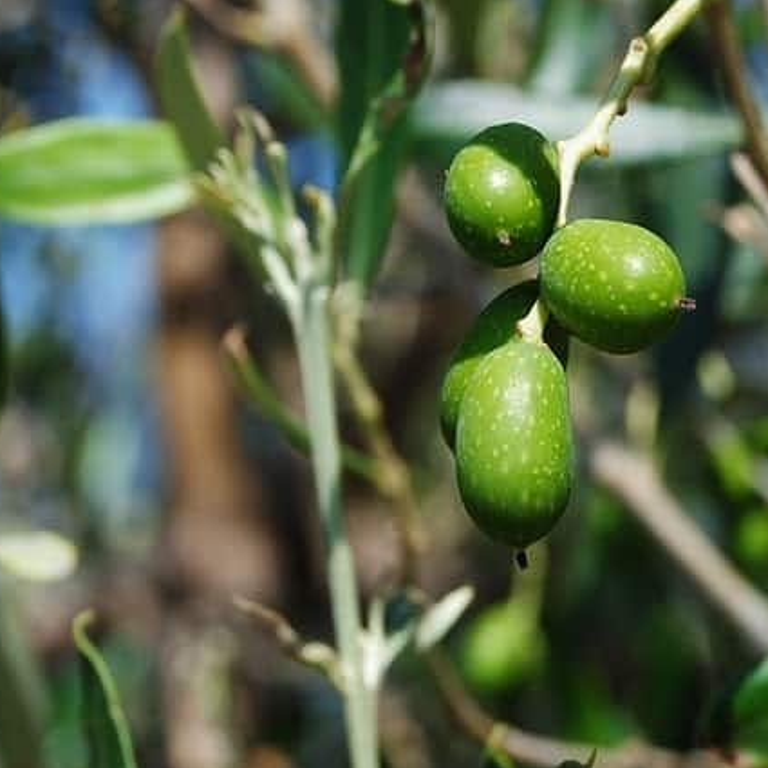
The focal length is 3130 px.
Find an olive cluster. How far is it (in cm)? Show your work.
Position in the image: (528, 356)
Endpoints: (514, 544), (552, 145)
Span in pixels = sqrt((552 - 514)^2 + (544 - 145)^2) = 401 px
Real span: about 3.3 cm
Distance from the camera = focal length * real span / span in pixels = 3130 * 3.3 / 401 = 25.8 cm
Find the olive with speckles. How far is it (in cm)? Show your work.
Position in the image: (515, 443)
Endpoints: (512, 544), (519, 340)
Span in pixels = sqrt((519 - 512)^2 + (544 - 340)^2) = 204 px
Real span: about 1.7 cm
Distance from the camera = focal length * real span / span in pixels = 3130 * 1.7 / 204 = 26.1 cm
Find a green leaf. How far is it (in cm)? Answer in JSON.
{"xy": [365, 38], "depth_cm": 34.3}
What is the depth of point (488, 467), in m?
0.255
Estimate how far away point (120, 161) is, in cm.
40.0
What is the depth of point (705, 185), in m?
0.470
